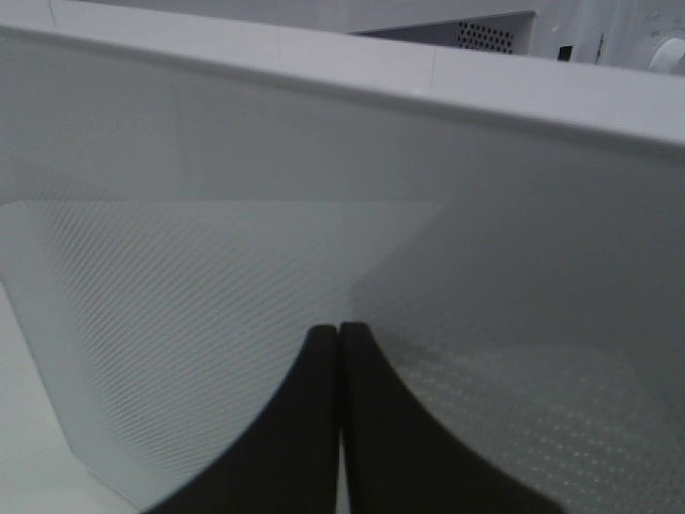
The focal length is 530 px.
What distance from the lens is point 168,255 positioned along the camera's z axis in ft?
0.502

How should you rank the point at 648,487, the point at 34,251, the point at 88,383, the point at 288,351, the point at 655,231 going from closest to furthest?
the point at 655,231, the point at 648,487, the point at 288,351, the point at 34,251, the point at 88,383

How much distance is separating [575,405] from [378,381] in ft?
0.144

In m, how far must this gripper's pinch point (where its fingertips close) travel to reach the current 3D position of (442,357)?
0.023

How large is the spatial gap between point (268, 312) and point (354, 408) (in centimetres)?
6.2

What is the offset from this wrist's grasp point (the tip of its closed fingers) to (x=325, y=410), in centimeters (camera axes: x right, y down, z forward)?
(-0.2, -0.4, -3.7)

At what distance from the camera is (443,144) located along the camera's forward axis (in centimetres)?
9.5

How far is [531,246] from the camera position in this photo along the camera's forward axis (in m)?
0.095

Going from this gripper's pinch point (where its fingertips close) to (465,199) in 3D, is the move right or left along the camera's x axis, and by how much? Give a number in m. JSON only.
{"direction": "right", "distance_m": 0.023}

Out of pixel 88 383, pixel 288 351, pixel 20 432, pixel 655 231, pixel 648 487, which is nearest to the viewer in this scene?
pixel 655 231

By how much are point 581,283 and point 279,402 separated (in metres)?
0.056

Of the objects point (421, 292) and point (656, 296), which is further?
point (421, 292)

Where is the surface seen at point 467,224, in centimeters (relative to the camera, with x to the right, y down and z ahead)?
(2.4, -0.2, 9.9)

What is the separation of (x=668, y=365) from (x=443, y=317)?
40 millimetres

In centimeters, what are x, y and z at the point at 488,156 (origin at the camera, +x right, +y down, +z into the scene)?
(2.6, -1.3, 9.2)

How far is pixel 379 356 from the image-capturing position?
100mm

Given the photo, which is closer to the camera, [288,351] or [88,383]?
[288,351]

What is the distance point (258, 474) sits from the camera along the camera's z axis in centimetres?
6.7

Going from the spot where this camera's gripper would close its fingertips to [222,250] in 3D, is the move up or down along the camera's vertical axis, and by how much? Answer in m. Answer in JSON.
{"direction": "up", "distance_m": 0.027}

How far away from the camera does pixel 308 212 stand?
0.117 meters

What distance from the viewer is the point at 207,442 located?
0.650ft

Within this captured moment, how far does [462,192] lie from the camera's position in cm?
9.7

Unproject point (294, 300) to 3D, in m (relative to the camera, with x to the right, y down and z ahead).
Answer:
(-0.012, 0.017, 0.133)

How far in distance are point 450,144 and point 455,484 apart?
0.056 metres

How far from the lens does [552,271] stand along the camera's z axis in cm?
9.5

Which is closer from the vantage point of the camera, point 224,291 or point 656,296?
point 656,296

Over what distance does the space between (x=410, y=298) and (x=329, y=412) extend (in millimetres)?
37
